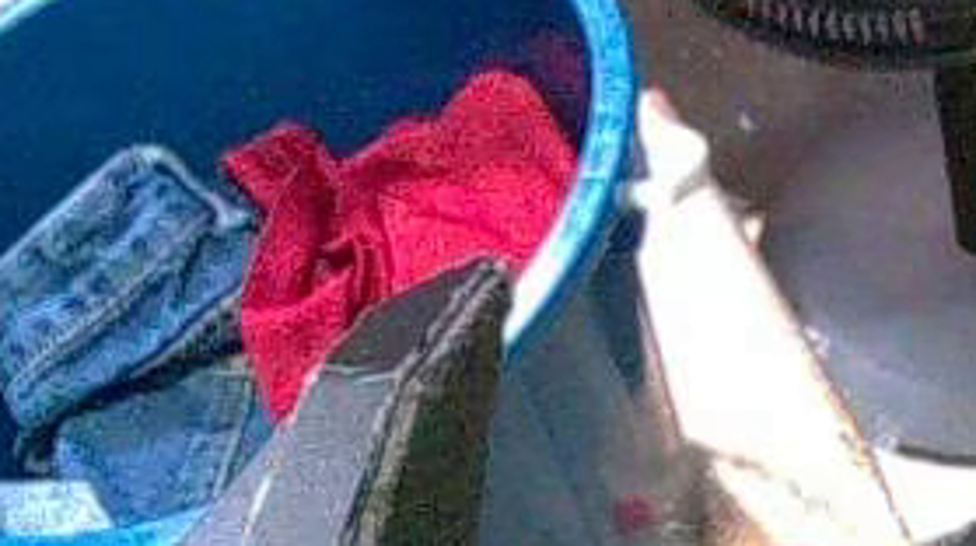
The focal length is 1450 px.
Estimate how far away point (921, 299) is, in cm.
101.0
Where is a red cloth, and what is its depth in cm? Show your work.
Position in the image: (467, 183)
Endpoints: (242, 295), (544, 106)
Span in the image = √((544 - 242)² + (295 - 106)²) = 356 px
True span ≈ 14.6 cm
Depth = focal length × true span / span in the image = 1450 × 14.6 / 356 = 59.5 cm
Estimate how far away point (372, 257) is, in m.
0.619
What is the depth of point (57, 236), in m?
0.574
